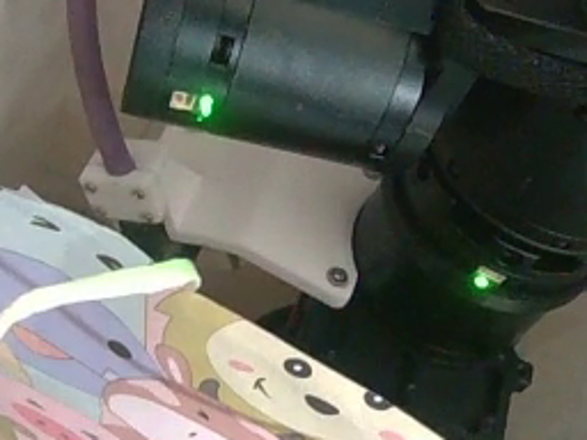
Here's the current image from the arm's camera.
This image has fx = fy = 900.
> Pick the nearer of pixel x=363, y=26 and the cartoon-printed paper bag at x=216, y=436. Reply in plain English.
Pixel x=363, y=26 sits closer.
> In this photo, does pixel x=351, y=349 lie less than 4 in from the point the shot was taken from?
No.
> From where this photo was taken, how far away is pixel x=301, y=214 in inches? Reply in plain English.
About 9.8 in from the camera.
> distance camera pixel x=175, y=413
(Unit: inches) Reply in plain English.
About 8.7 in.
